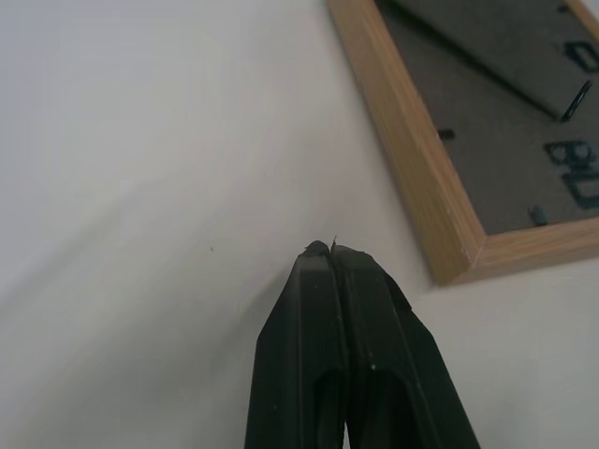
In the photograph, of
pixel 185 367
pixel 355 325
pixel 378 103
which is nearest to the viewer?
pixel 355 325

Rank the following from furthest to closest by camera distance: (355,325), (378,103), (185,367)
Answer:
(378,103), (185,367), (355,325)

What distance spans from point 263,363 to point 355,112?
11.1 cm

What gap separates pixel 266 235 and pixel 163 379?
0.05 m

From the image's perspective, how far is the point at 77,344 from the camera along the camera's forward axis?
97 mm

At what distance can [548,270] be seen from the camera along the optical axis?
0.12m

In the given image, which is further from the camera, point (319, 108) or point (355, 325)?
point (319, 108)

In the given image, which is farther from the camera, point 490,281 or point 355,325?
point 490,281

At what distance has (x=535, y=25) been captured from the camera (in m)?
0.16

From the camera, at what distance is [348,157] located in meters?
0.13

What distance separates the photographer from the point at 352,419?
0.205ft

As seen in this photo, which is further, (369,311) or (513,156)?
(513,156)

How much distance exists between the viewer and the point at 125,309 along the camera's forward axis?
0.10 m

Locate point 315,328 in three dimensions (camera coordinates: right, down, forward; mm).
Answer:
(3, 17, 62)

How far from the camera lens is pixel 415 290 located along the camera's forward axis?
11.3 cm

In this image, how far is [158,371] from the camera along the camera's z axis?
95 mm

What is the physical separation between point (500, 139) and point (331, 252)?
79 mm

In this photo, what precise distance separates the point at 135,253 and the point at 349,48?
0.377ft

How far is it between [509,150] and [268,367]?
0.11 meters

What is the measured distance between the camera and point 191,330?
100 mm

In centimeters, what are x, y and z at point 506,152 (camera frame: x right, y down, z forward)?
(7.0, -2.5, 12.4)

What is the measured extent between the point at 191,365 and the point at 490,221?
94mm

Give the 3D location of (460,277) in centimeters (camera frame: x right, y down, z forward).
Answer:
(4.7, 1.5, 10.7)
